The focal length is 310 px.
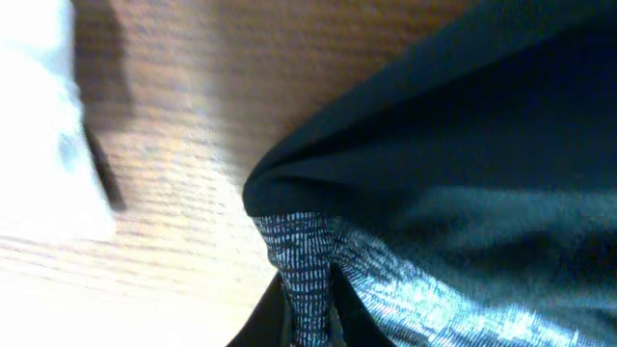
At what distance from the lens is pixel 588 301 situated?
4.01 inches

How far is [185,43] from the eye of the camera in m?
0.073

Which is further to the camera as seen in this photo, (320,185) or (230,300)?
(230,300)

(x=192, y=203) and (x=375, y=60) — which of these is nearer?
(x=375, y=60)

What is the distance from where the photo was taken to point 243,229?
0.327ft

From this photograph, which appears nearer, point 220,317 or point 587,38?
point 587,38

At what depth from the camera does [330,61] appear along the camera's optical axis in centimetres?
7.0

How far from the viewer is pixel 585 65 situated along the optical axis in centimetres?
7.1

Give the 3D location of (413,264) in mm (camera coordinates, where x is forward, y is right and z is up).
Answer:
(103, 34, -30)

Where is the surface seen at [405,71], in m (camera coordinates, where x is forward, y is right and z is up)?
(0.074, 0.022, 0.024)

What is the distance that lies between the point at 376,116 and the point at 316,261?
43 millimetres

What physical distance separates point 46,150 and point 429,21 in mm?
82

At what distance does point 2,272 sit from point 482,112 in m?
0.187

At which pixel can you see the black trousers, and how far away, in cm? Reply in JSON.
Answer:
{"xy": [463, 125], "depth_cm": 8.1}

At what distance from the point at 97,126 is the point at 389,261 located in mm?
97

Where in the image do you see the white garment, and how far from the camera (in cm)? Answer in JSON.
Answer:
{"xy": [40, 115], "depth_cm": 5.9}

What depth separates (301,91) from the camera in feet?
0.245

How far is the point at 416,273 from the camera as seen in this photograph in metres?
0.104

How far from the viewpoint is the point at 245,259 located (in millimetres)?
106

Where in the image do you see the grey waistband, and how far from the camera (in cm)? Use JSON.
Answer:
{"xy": [308, 275], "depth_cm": 8.5}
